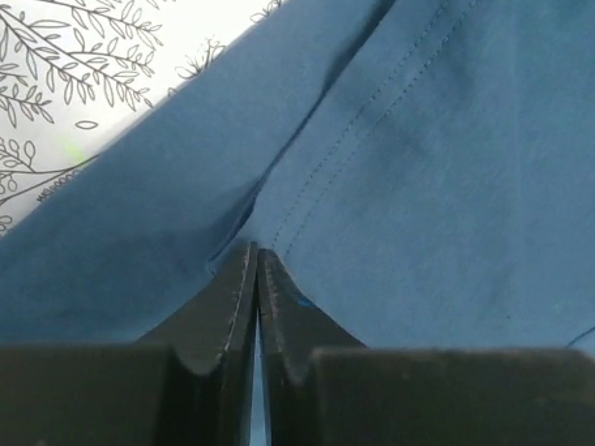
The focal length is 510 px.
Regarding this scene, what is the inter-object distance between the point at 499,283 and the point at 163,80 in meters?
0.138

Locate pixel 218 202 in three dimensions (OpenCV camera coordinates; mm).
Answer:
(-24, -6, 156)

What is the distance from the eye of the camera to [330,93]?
15.6cm

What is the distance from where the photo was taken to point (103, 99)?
142 millimetres

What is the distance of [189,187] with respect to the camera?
5.99 inches

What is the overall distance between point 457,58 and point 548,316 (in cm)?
11.4

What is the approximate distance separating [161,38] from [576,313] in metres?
0.190

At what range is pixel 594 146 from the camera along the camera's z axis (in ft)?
0.625

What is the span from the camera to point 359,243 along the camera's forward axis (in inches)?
6.76

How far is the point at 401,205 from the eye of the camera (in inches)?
6.73

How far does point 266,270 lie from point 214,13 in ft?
0.256

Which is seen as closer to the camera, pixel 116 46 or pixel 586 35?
pixel 116 46

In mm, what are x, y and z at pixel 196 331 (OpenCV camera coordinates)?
(-17, 18, 85)

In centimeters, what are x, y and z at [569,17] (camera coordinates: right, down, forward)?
(8.9, -6.7, 16.9)

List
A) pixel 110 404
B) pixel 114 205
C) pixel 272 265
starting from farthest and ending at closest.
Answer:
pixel 114 205 → pixel 272 265 → pixel 110 404

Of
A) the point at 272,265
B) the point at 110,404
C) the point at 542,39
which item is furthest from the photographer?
the point at 542,39

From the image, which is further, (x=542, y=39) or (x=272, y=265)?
(x=542, y=39)

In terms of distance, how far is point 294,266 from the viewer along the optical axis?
6.56 inches

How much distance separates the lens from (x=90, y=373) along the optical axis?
3.3 centimetres

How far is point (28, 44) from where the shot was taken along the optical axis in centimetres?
13.1

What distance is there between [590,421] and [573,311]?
20.4 centimetres

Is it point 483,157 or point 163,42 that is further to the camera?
point 483,157

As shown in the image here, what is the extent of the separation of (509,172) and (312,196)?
69 millimetres
